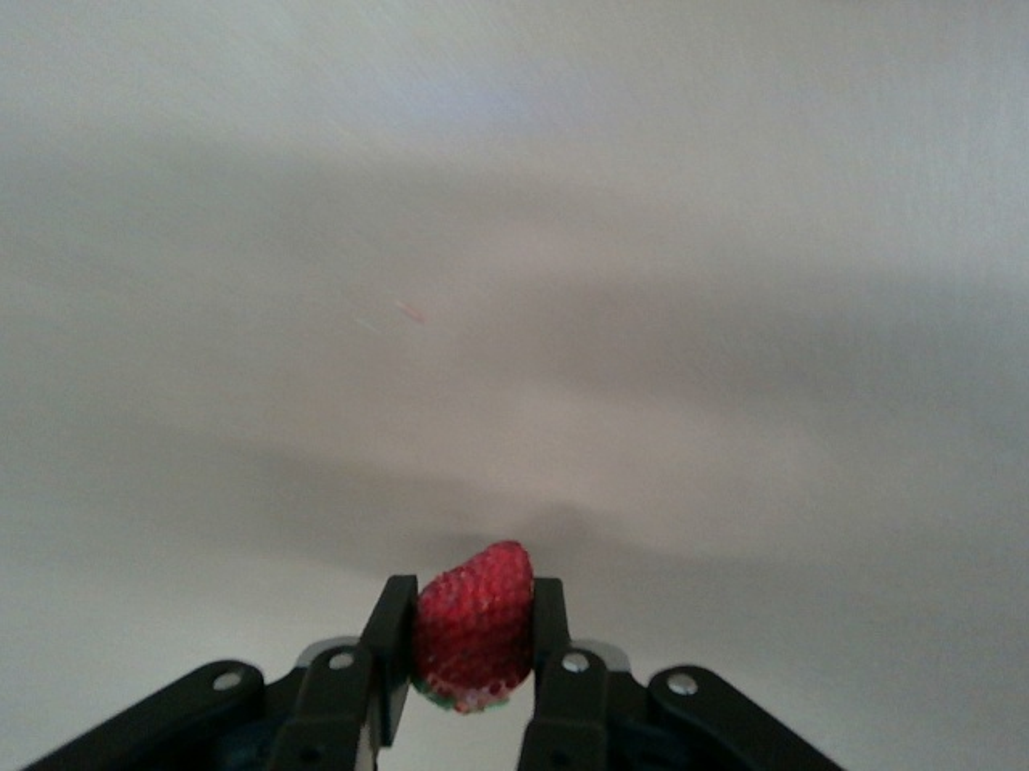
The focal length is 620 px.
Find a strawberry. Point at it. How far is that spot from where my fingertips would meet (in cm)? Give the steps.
Where the fingertips would meet: at (477, 614), depth ≈ 16.4 cm
Strawberry: at (473, 619), depth ≈ 13.1 cm
Ahead = object depth − fingertip depth = 13.1 − 16.4 = -3.3 cm
Right of the fingertips ≈ 0.1 cm
Down from the fingertips ≈ -1.1 cm
Straight-line distance = √(ahead² + right² + down²) = √((-3.3)² + 0.1² + (-1.1)²) = 3.5 cm
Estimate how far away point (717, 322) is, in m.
0.157
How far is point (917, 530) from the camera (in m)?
0.169
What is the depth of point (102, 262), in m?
0.170
